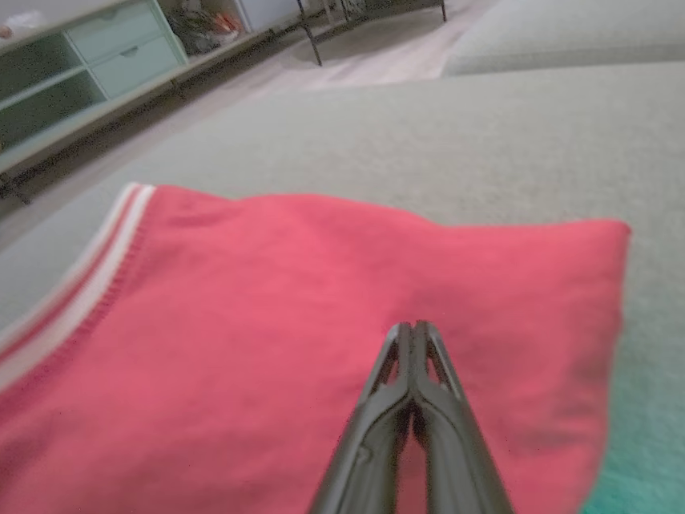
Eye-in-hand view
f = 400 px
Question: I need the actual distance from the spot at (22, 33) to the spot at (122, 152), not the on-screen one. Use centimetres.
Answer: 60.7

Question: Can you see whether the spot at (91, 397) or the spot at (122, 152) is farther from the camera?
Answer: spot at (122, 152)

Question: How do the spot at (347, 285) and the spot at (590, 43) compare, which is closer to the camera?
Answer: spot at (347, 285)

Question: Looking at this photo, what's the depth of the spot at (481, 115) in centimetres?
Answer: 25.1

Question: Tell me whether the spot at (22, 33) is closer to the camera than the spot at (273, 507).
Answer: No.

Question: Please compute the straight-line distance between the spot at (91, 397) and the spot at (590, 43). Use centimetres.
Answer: 53.4

